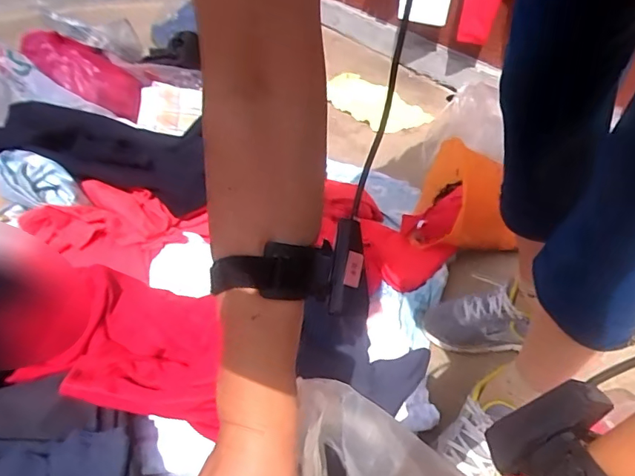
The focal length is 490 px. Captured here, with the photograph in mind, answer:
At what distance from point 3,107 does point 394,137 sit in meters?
1.077

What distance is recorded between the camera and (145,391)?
0.610m

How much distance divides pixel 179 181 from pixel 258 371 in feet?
2.662

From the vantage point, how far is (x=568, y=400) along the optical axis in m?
0.273

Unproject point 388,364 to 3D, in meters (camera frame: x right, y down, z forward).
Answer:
(0.103, 0.183, 0.715)

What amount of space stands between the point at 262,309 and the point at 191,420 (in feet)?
1.321

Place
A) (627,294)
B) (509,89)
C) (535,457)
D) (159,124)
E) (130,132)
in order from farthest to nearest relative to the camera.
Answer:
(159,124)
(130,132)
(509,89)
(627,294)
(535,457)

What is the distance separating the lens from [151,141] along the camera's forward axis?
1.106m

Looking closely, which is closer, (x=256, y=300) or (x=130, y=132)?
(x=256, y=300)

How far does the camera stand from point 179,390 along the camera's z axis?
2.040ft

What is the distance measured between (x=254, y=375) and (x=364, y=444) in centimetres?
20.9

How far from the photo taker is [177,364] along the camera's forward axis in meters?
0.642

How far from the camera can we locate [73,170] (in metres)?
0.914

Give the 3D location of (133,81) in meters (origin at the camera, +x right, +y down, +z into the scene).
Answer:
(-0.526, -0.447, 1.408)

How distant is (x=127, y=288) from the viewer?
0.763 m

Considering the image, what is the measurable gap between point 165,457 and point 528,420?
498 millimetres

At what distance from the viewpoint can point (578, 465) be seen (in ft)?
0.771

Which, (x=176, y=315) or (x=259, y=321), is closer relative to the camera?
(x=259, y=321)

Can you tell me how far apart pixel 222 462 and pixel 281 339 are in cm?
8.0

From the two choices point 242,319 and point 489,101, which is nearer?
point 242,319

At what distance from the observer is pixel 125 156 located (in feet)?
3.334

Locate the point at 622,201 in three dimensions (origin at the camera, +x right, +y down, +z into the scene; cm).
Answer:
(27.1, -3.3, 43.9)

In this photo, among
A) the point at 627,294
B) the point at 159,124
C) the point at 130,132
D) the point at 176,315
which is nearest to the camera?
the point at 627,294
